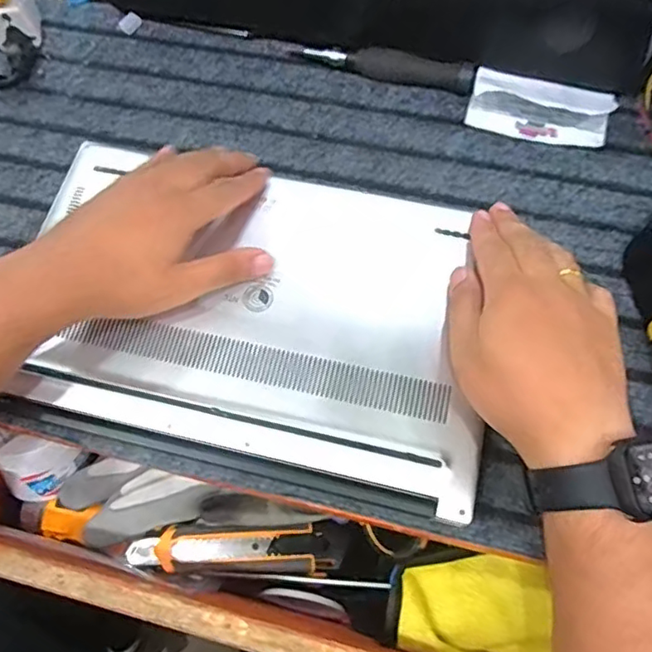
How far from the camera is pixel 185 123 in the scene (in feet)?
1.54

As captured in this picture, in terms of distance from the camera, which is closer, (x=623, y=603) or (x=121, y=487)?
(x=623, y=603)

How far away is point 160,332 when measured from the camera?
368 millimetres

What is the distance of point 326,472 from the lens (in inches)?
13.46

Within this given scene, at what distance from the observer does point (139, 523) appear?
437 millimetres

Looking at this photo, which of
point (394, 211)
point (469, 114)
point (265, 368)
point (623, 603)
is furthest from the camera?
point (469, 114)

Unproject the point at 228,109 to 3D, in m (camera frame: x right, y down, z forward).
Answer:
(-0.079, -0.170, 0.472)

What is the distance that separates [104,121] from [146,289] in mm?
206

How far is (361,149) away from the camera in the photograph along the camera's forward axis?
1.500 ft

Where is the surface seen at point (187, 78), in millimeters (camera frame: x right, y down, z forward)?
(-113, -198, 479)

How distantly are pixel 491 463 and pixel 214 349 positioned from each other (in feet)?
0.61

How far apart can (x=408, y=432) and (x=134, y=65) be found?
37.5cm

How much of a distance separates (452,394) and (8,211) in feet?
1.14

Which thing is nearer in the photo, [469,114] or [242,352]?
[242,352]

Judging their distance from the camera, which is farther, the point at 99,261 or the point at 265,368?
the point at 265,368

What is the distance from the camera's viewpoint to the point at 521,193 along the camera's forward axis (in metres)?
0.44

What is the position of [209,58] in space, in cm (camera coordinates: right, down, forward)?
(-9.9, -21.9, 49.4)

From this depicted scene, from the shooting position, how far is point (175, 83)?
47.7 centimetres

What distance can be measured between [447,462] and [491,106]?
0.926 feet

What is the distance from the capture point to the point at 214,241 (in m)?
0.40

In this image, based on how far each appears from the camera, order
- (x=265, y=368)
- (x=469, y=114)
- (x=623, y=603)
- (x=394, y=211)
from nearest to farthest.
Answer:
(x=623, y=603) → (x=265, y=368) → (x=394, y=211) → (x=469, y=114)

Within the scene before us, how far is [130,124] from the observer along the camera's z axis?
18.42 inches

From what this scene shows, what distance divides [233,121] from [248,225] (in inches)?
4.31
